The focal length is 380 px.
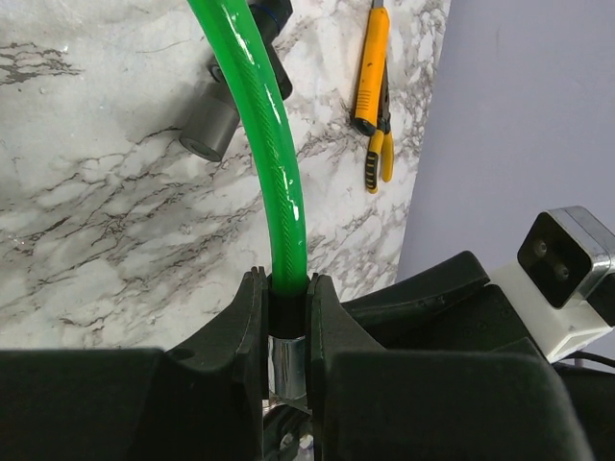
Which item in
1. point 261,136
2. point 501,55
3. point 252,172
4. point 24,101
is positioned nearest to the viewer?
point 261,136

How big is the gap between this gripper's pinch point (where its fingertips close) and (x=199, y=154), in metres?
0.128

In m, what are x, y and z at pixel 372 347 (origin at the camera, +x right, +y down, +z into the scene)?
(0.013, 0.023, 0.077)

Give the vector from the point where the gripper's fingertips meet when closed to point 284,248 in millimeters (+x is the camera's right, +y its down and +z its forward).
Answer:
(-2, -15, -26)

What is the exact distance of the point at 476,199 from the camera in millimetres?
652

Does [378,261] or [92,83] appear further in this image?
[378,261]

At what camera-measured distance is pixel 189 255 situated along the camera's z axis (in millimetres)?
278

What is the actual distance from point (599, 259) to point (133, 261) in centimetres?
25.5

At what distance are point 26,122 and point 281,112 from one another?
5.52 inches

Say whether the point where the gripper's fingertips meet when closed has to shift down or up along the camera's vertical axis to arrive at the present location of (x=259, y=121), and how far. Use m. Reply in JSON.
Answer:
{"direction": "up", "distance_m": 0.049}

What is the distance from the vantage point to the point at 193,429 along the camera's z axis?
4.0cm

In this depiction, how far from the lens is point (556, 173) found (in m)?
0.575

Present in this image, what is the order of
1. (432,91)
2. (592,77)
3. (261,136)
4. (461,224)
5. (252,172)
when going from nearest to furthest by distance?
(261,136)
(252,172)
(592,77)
(432,91)
(461,224)

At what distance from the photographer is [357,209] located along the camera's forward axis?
0.502m

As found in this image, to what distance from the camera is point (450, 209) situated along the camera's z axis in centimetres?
68.1

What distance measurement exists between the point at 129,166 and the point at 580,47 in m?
0.608

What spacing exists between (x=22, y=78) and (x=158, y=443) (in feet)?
0.640

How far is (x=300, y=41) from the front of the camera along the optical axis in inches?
12.14

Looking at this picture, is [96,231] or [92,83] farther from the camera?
[96,231]

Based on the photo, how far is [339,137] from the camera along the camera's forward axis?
40.7 cm

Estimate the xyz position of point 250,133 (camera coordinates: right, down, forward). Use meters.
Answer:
(-0.017, -0.028, 0.103)

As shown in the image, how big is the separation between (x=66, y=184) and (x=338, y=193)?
11.70 inches

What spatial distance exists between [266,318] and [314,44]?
0.296 metres

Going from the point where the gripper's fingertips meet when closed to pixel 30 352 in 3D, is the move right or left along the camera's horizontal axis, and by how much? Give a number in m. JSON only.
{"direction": "left", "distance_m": 0.019}

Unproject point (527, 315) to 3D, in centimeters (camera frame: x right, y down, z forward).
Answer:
(11.5, 4.3, 19.9)

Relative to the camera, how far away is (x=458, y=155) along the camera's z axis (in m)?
0.645

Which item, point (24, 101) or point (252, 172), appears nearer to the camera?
point (24, 101)
